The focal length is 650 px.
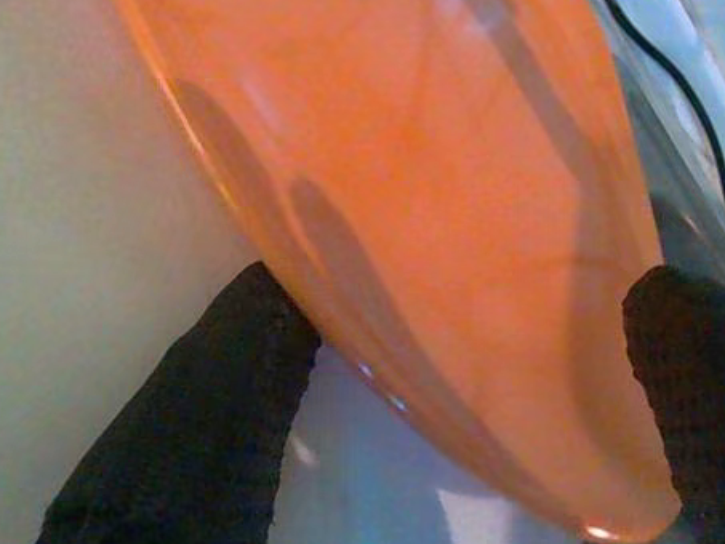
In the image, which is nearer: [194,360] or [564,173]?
[194,360]

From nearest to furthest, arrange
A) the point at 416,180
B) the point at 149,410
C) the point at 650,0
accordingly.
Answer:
1. the point at 149,410
2. the point at 416,180
3. the point at 650,0

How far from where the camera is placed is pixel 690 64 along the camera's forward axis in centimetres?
40.1

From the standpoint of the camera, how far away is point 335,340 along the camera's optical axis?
9.0cm

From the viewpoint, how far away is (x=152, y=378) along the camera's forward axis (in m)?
0.072

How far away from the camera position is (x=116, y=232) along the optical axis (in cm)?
9.4

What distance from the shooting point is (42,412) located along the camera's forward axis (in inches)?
3.23

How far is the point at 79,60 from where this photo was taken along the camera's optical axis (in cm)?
9.8

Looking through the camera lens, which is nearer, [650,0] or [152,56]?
[152,56]

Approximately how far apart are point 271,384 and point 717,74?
0.428 m

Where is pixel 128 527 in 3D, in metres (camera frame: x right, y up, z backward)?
(-0.021, -0.023, -0.061)

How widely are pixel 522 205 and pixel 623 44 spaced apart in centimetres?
24.1

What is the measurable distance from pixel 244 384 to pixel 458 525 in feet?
0.200

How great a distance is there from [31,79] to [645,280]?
95 millimetres

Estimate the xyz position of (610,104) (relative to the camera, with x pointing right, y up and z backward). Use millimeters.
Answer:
(99, 67, -253)

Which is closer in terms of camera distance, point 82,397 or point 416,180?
point 82,397

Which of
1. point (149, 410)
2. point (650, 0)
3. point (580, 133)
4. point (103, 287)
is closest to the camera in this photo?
point (149, 410)

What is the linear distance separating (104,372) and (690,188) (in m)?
0.372

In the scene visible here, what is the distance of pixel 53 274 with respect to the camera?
88mm

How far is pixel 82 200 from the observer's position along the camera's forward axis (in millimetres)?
93

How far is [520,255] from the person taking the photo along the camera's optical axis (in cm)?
17.3

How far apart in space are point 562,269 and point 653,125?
8.42 inches

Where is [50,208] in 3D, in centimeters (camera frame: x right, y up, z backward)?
(-4.2, 0.8, -9.0)
